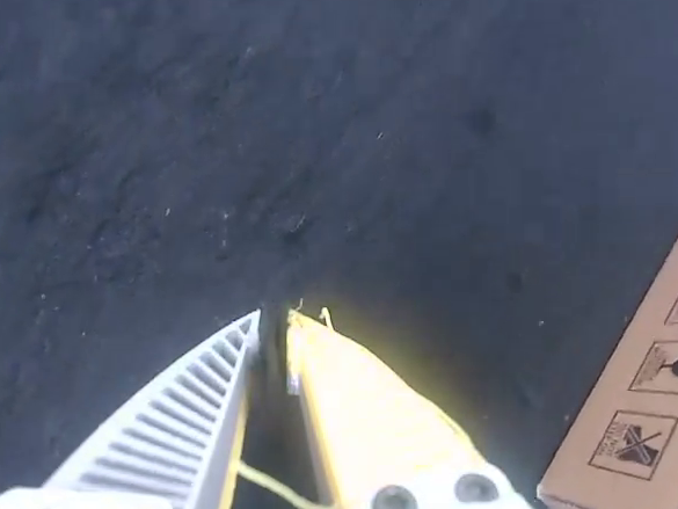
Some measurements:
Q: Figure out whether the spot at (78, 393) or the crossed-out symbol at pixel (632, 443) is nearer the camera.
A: The spot at (78, 393) is in front.
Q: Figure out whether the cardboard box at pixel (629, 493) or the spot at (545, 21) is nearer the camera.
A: The cardboard box at pixel (629, 493) is in front.
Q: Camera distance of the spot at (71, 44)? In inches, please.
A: The spot at (71, 44) sits about 6.2 inches away.
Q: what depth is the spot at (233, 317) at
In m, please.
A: 0.160 metres or so.
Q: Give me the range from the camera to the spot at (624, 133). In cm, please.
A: Maybe 22.8 centimetres.
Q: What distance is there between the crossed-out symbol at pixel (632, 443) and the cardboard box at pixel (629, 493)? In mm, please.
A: 17 millimetres or so.
